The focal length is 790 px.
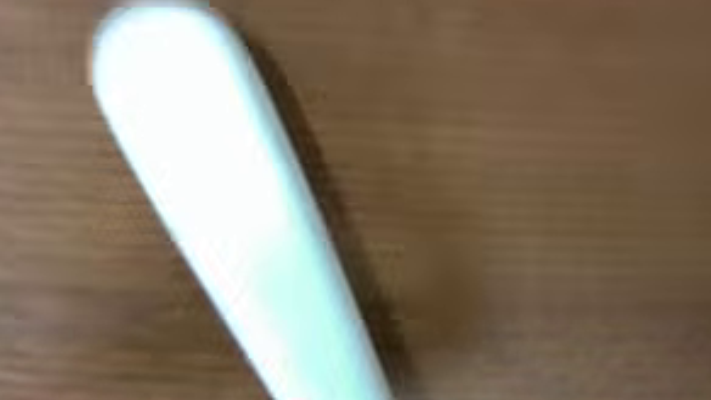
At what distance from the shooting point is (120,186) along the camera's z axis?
119 millimetres

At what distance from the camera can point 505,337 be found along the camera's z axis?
0.132 metres

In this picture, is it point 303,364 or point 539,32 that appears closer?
point 303,364

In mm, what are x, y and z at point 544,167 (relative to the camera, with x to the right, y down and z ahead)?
(31, -5, 135)

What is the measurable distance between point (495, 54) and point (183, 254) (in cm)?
6.0

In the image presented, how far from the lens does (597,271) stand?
0.448 ft

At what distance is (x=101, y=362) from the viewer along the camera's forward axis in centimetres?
11.7

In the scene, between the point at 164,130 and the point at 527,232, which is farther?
the point at 527,232

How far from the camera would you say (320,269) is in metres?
0.115

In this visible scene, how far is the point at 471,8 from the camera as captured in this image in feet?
0.435

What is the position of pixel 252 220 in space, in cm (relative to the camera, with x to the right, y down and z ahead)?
(-1.5, 0.3, 11.3)

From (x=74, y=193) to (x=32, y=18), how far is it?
26mm

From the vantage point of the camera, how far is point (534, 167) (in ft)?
0.440

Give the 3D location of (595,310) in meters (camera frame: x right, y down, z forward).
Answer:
(0.041, 0.019, 0.136)

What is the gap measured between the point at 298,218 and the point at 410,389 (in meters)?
0.036

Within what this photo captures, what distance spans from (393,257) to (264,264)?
2.4 cm

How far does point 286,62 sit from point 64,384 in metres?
0.060

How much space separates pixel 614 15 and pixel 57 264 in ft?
0.326

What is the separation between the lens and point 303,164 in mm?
125

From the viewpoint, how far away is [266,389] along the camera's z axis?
0.403 feet
